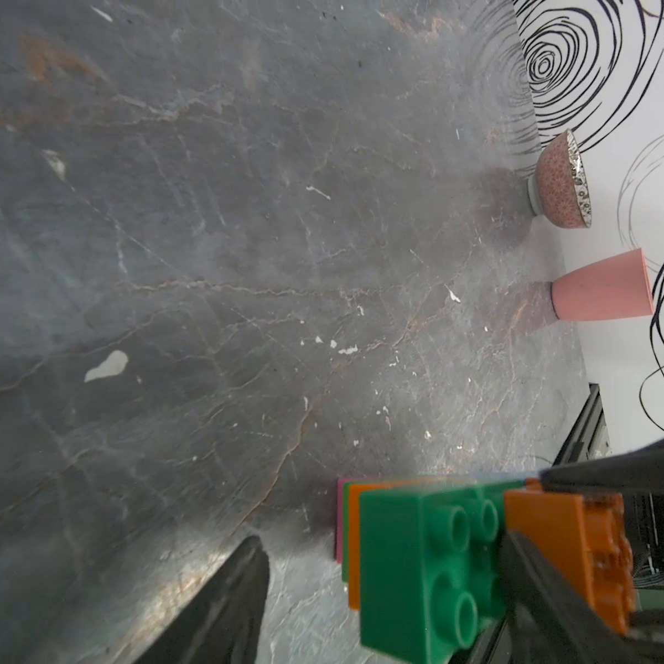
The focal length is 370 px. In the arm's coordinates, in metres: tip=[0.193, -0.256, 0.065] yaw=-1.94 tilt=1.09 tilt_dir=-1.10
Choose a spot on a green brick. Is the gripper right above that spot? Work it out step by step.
Green brick: at (414, 575)
Spot straight below the gripper: (380, 546)
Gap right in the picture ≈ -0.006 m, after correcting for the viewing angle (in raw pixels, the point is right of the landing spot)
Gap up in the picture ≈ -0.002 m
Picture right, in the arm's axes = (cos(yaw), sin(yaw)) = (cos(-1.94), sin(-1.94)) = (-0.361, -0.933)
Picture up, in the arm's axes = (-sin(yaw), cos(yaw)) = (0.933, -0.361)
Move = gap right × picture right + gap up × picture up = -0.006 × (-0.361, -0.933) + (-0.002) × (0.933, -0.361) = (0.000, 0.006) m
Goal = tip + move = (0.193, -0.256) + (0.000, 0.006) = (0.193, -0.250) m
Length of the move = √(0.000² + 0.006²) = 0.006 m
Lined up (within 0.02 m)? 0.006 < 0.02, so yes
